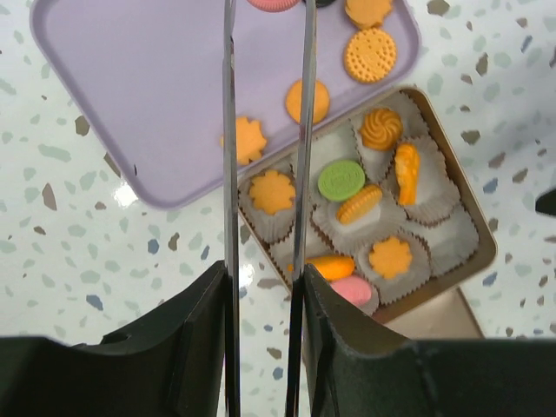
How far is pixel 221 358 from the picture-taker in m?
0.121

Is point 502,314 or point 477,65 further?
point 502,314

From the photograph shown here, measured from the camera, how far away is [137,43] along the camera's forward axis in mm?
311

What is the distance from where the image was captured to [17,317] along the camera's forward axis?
355 millimetres

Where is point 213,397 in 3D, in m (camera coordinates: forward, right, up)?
(0.108, -0.023, -0.060)

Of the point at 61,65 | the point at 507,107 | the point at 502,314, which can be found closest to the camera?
the point at 61,65

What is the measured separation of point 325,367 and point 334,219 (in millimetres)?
271

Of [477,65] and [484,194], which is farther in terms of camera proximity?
[484,194]

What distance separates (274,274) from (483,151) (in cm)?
24.9

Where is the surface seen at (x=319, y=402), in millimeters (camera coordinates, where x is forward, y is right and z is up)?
(85, 9, -49)

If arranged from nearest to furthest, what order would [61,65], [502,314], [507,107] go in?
[61,65]
[507,107]
[502,314]

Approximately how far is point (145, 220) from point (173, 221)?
0.028 meters

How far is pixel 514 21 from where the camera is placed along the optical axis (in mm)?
322

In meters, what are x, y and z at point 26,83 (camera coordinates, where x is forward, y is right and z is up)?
(0.315, -0.242, 0.120)

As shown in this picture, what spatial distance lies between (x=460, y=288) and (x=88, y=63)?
44.1 centimetres

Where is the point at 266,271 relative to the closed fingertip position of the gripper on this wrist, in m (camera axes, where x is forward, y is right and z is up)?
(0.209, -0.010, -0.039)

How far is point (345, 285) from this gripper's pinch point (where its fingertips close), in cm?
20.2

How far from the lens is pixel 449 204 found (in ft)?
1.075

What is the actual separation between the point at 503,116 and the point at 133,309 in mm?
431

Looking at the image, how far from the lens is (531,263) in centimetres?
36.6

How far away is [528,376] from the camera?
0.032 meters

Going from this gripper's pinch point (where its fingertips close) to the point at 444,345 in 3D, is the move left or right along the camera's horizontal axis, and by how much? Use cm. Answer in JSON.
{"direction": "right", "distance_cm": 2.4}

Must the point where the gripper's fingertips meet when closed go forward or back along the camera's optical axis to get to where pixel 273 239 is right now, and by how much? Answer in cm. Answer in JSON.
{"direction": "forward", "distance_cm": 18.1}

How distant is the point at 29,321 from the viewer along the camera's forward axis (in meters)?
0.357

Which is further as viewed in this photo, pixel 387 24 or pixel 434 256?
pixel 434 256

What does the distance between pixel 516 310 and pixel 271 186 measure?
30.9cm

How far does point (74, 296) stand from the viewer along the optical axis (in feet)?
1.160
